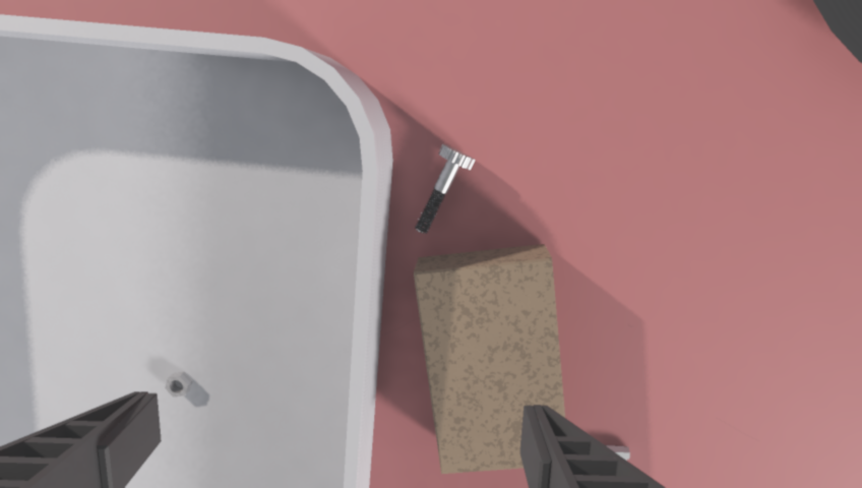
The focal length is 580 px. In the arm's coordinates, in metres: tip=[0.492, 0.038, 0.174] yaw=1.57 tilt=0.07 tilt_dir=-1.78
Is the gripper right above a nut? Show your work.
Nut: pixel (175, 387)
Where the gripper would land: (405, 265)
Gap right in the image ≈ -0.102 m
Gap up in the image ≈ -0.062 m
Image right, in the arm's axes = (cos(yaw), sin(yaw)) = (cos(1.57), sin(1.57)) = (0.001, 1.000)
Image up, in the arm's axes = (-sin(yaw), cos(yaw)) = (-1.000, 0.001)
Move = gap right × image right + gap up × image up = -0.102 × (0.001, 1.000) + (-0.062) × (-1.000, 0.001) = (0.062, -0.102) m
New position = tip + move = (0.492, 0.038) + (0.062, -0.102) = (0.554, -0.064) m
Distance to move = √(0.062² + (-0.102)²) = 0.119 m
Lined up (within 0.02 m)? 0.119 ≥ 0.02, so no
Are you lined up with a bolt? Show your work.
Bolt: pixel (442, 184)
Where the gripper would land: (405, 265)
Gap right in the image ≈ 0.015 m
Gap up in the image ≈ 0.037 m
Image right, in the arm's axes = (cos(yaw), sin(yaw)) = (cos(1.57), sin(1.57)) = (0.001, 1.000)
Image up, in the arm's axes = (-sin(yaw), cos(yaw)) = (-1.000, 0.001)
Move = gap right × image right + gap up × image up = 0.015 × (0.001, 1.000) + 0.037 × (-1.000, 0.001) = (-0.037, 0.015) m
New position = tip + move = (0.492, 0.038) + (-0.037, 0.015) = (0.455, 0.053) m
Distance to move = √((-0.037)² + 0.015²) = 0.040 m
Lined up (within 0.02 m)? 0.040 ≥ 0.02, so no
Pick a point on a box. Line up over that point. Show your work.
Box: pixel (488, 351)
Where the gripper would land: (405, 265)
Gap right in the image ≈ 0.037 m
Gap up in the image ≈ -0.026 m
Image right, in the arm's axes = (cos(yaw), sin(yaw)) = (cos(1.57), sin(1.57)) = (0.001, 1.000)
Image up, in the arm's axes = (-sin(yaw), cos(yaw)) = (-1.000, 0.001)
Move = gap right × image right + gap up × image up = 0.037 × (0.001, 1.000) + (-0.026) × (-1.000, 0.001) = (0.026, 0.037) m
New position = tip + move = (0.492, 0.038) + (0.026, 0.037) = (0.518, 0.075) m
Distance to move = √(0.026² + 0.037²) = 0.045 m
Lined up to begin with (within 0.02 m)? 0.045 ≥ 0.02, so no
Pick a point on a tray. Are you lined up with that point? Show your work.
Tray: pixel (193, 247)
Where the gripper would land: (405, 265)
Gap right in the image ≈ -0.091 m
Gap up in the image ≈ 0.004 m
Image right, in the arm's axes = (cos(yaw), sin(yaw)) = (cos(1.57), sin(1.57)) = (0.001, 1.000)
Image up, in the arm's axes = (-sin(yaw), cos(yaw)) = (-1.000, 0.001)
Move = gap right × image right + gap up × image up = -0.091 × (0.001, 1.000) + 0.004 × (-1.000, 0.001) = (-0.004, -0.091) m
New position = tip + move = (0.492, 0.038) + (-0.004, -0.091) = (0.488, -0.053) m
Distance to move = √((-0.004)² + (-0.091)²) = 0.091 m
Lined up (within 0.02 m)? 0.091 ≥ 0.02, so no
